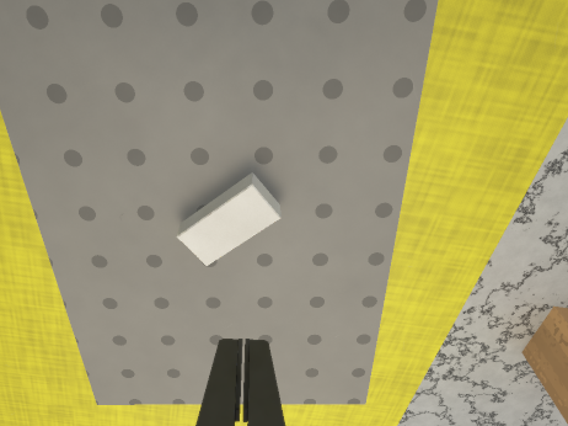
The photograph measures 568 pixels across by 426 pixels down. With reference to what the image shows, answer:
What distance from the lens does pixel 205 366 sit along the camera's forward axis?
354mm

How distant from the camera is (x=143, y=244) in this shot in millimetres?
294

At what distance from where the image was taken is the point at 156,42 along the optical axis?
23.4 centimetres

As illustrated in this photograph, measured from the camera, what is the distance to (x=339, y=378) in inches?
14.42

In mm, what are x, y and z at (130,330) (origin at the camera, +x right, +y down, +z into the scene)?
(-116, 89, 332)

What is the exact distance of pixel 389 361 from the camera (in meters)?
0.359

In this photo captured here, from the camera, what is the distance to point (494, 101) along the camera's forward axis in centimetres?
26.0

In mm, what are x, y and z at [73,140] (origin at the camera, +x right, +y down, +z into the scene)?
(-122, -41, 257)

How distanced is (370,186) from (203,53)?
0.404 ft

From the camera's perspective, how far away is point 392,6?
23.3 centimetres

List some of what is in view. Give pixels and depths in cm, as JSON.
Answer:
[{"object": "block", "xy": [229, 219], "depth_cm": 26.8}]

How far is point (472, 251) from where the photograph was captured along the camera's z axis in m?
0.309

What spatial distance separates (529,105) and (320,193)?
0.403 feet
